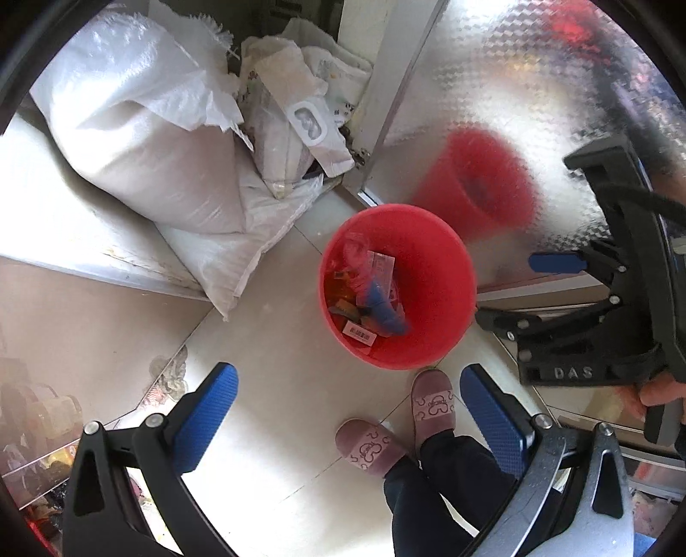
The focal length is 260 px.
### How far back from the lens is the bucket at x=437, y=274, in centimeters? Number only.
42.1

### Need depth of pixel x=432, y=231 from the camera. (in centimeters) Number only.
35.6

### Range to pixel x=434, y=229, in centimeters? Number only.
34.9

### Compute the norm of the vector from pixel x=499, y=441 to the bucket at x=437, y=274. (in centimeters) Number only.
37.3

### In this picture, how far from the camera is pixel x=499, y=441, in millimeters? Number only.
69

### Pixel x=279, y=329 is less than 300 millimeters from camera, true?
nope

